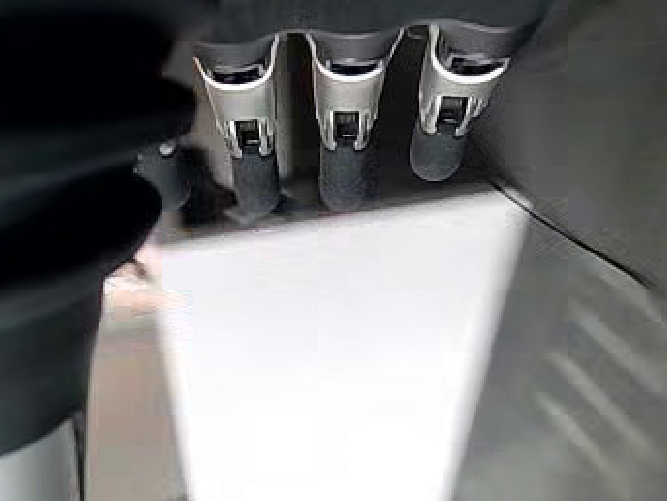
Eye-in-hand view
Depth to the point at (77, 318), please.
7.3cm from the camera.
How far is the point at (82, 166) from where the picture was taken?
It's roughly 5.9cm from the lens.
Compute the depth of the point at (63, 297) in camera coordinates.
Somewhere near 6.6cm.
